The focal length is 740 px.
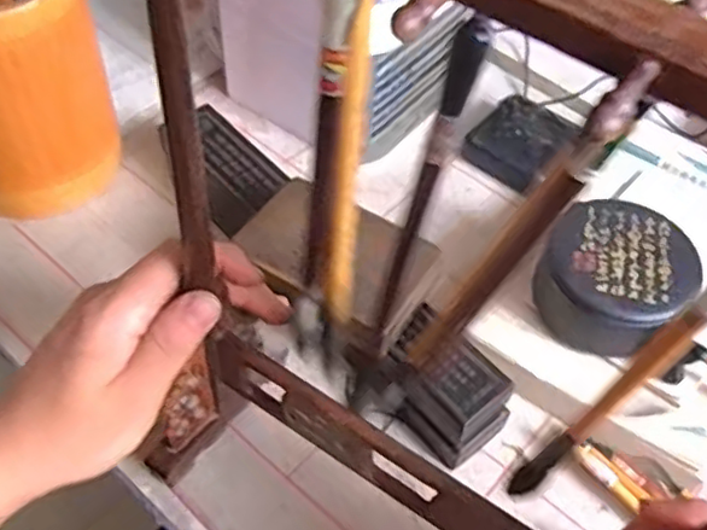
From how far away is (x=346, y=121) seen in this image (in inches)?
9.74

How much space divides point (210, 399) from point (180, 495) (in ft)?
0.212

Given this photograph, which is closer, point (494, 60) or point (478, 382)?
point (478, 382)

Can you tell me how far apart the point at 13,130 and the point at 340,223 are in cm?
31.9

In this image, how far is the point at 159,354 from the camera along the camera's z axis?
345 millimetres

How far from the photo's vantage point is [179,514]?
1.443ft

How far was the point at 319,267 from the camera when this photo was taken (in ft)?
1.069

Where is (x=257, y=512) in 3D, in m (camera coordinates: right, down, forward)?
(-0.056, 0.145, 0.433)

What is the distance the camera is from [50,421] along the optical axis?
330mm

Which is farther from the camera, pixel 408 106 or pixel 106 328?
pixel 408 106

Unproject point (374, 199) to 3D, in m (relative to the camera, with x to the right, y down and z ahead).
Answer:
(0.018, -0.055, 0.620)

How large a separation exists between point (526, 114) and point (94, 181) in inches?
14.25

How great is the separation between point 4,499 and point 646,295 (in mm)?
374

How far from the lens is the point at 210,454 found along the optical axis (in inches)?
17.76

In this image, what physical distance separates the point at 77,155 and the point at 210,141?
3.86 inches

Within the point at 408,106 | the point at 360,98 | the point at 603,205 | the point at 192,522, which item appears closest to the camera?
the point at 360,98

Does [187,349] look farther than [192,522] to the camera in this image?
No

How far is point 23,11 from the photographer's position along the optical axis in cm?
46.2

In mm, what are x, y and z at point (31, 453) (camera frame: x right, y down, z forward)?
(-144, 84, 333)

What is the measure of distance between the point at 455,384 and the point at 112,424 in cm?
20.0

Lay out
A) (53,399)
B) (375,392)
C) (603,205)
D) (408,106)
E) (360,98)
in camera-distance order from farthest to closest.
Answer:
(408,106), (603,205), (375,392), (53,399), (360,98)

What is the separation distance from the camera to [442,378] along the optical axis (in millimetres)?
441

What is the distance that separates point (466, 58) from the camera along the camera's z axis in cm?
18.4
